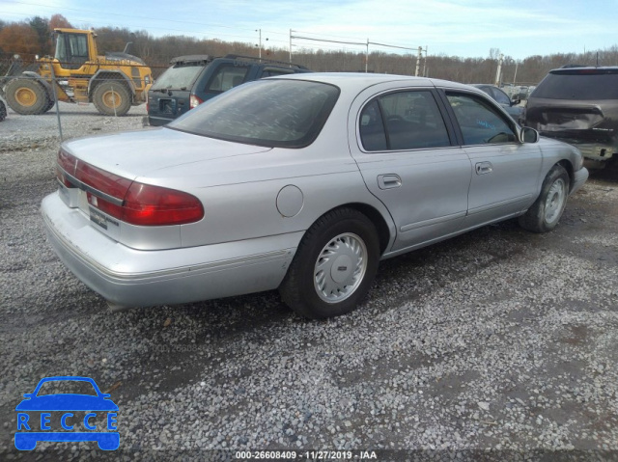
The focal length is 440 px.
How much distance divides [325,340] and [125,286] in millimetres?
1234

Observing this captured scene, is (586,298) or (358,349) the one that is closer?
(358,349)

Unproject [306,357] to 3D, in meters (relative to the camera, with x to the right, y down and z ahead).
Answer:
(-0.01, 0.74, 2.58)

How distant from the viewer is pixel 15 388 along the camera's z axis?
223cm

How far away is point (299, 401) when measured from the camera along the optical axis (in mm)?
2217

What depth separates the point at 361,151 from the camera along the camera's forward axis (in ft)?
9.36

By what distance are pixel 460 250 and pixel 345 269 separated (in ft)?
6.14

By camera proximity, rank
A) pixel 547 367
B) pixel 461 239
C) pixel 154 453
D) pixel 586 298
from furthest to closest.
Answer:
pixel 461 239 > pixel 586 298 > pixel 547 367 > pixel 154 453

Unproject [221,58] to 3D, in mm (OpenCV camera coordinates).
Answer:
(-1605, -3175, 8133)

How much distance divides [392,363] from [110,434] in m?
1.49

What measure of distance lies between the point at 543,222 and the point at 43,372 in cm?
468

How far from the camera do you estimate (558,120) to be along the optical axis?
283 inches

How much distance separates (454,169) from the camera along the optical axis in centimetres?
341

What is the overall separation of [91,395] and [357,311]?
67.5 inches

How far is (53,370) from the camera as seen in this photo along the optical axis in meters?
2.36

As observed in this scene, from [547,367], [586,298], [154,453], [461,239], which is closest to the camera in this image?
[154,453]

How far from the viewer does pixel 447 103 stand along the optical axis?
3566 mm

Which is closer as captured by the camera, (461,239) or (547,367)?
(547,367)

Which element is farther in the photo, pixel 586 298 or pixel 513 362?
pixel 586 298

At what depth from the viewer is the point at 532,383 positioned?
2.41 meters

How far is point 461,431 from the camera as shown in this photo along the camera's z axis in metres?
2.07

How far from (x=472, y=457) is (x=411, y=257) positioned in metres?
2.33

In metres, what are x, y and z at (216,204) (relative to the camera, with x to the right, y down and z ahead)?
(-0.46, -0.13, 2.22)
